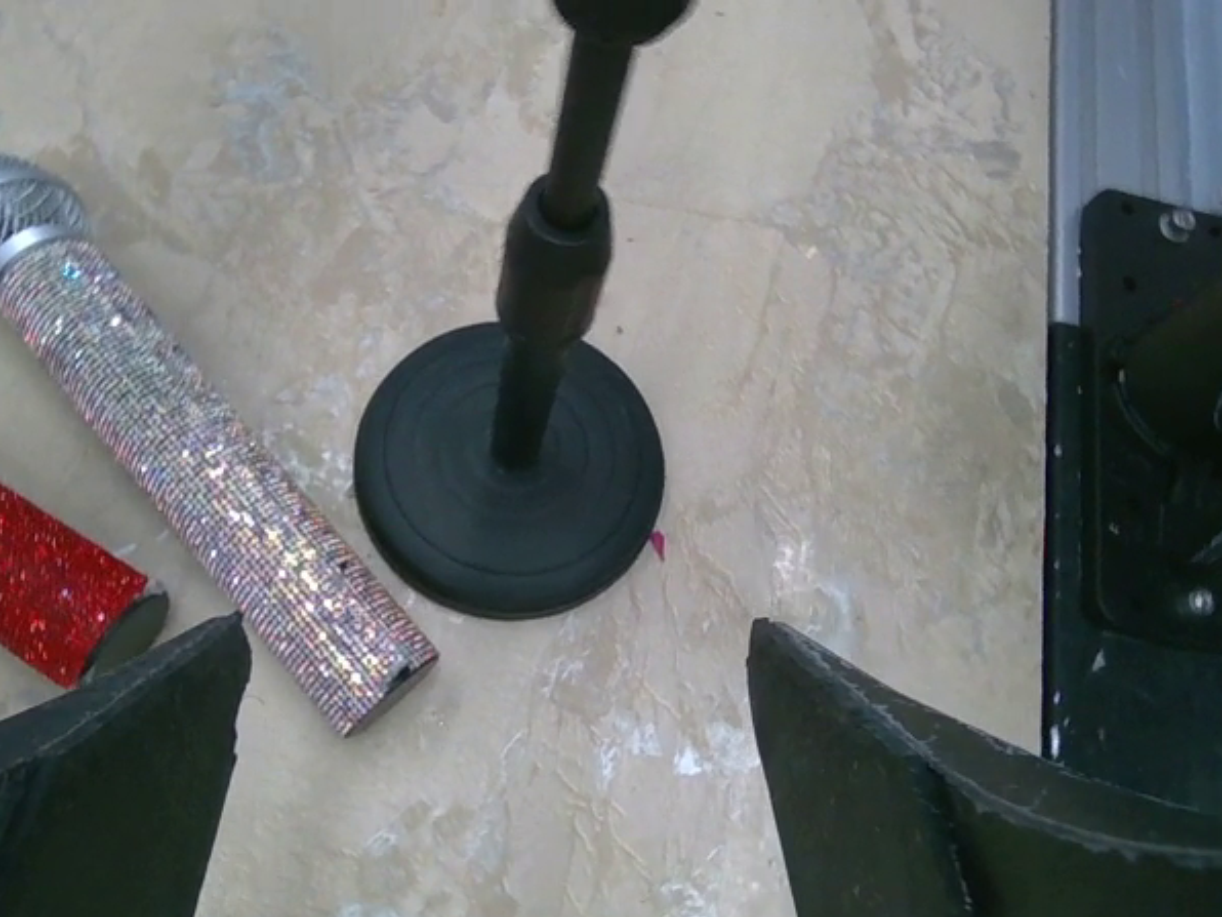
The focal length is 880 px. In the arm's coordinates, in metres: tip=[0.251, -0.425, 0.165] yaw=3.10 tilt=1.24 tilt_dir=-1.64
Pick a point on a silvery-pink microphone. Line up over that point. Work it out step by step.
Silvery-pink microphone: at (185, 454)
Where the gripper would land: (485, 752)
Offset right in the image ≈ -0.094 m
Offset up in the image ≈ 0.082 m
Image right, in the arm's axes = (cos(yaw), sin(yaw)) = (cos(3.10), sin(3.10)) = (-0.999, 0.042)
Image up, in the arm's axes = (-sin(yaw), cos(yaw)) = (-0.042, -0.999)
Move = offset right × image right + offset up × image up = -0.094 × (-0.999, 0.042) + 0.082 × (-0.042, -0.999) = (0.090, -0.086) m
New position = tip + move = (0.251, -0.425) + (0.090, -0.086) = (0.341, -0.511) m
Distance to move = √(0.090² + (-0.086)²) = 0.124 m
Lined up before the move (within 0.02 m)? 0.124 ≥ 0.02, so no
